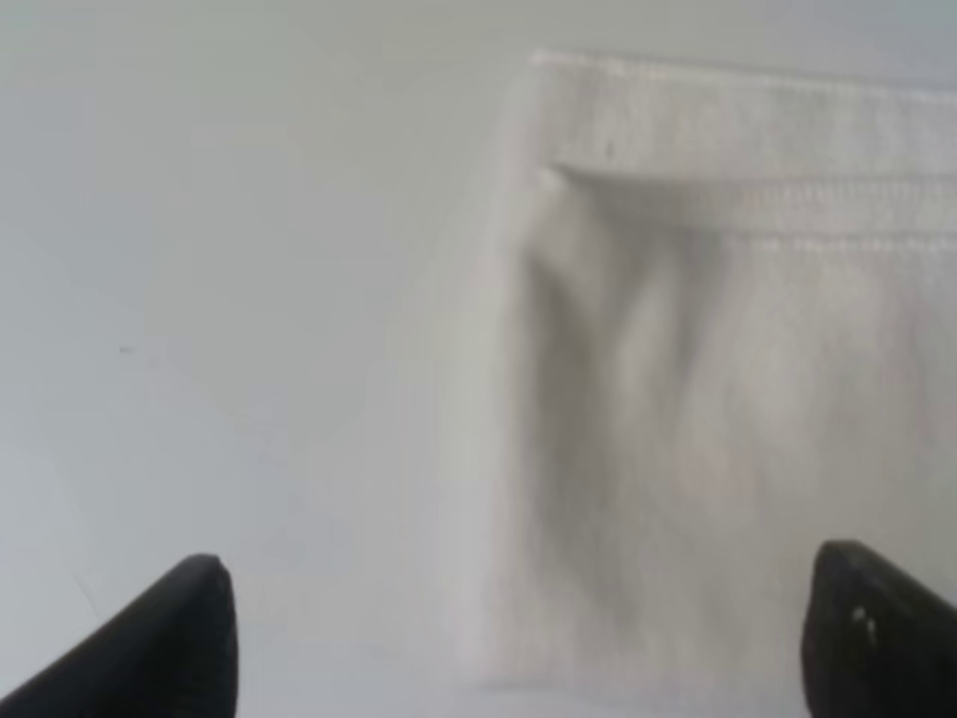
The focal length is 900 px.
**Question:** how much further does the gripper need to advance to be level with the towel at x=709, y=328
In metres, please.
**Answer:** Approx. 0.17 metres

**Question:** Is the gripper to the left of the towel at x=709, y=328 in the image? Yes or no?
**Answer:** Yes

